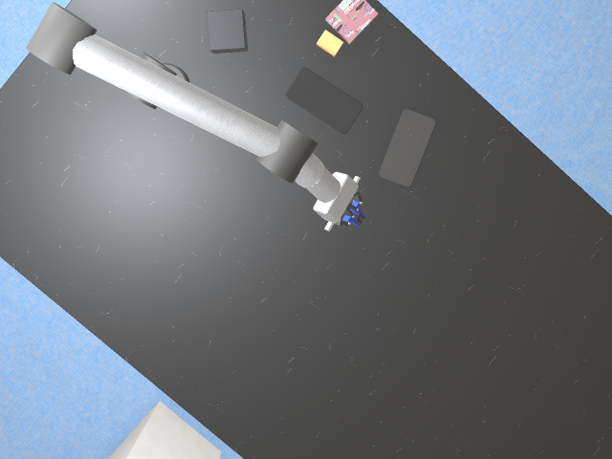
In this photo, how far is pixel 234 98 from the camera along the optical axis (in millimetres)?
1504

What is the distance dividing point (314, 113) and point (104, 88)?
17.83 inches

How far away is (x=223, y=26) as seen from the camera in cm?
142.5

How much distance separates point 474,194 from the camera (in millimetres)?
1526

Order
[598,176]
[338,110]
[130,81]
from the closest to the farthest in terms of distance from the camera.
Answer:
[130,81]
[338,110]
[598,176]

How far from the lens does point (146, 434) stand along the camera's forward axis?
2.29m

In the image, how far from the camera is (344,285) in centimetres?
155.7

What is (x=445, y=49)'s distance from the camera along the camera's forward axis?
2.36 meters

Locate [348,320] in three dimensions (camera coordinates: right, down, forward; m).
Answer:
(0.095, 0.204, 1.568)

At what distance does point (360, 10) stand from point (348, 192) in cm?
43.1

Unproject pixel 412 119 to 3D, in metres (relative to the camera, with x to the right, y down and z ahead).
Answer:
(0.228, -0.236, 1.497)

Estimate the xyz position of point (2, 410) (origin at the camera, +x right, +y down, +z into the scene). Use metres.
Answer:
(-1.110, 0.662, 2.561)

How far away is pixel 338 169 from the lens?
152.2cm

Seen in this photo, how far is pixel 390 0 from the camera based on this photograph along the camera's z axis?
7.689ft

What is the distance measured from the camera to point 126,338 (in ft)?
5.18

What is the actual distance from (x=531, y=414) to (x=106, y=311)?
3.243 ft

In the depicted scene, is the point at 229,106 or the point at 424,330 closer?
the point at 229,106

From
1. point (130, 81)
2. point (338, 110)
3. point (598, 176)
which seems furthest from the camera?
point (598, 176)

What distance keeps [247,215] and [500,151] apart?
567 millimetres

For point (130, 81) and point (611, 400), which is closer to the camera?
point (130, 81)

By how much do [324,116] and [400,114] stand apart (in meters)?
0.16

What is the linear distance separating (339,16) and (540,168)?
540mm
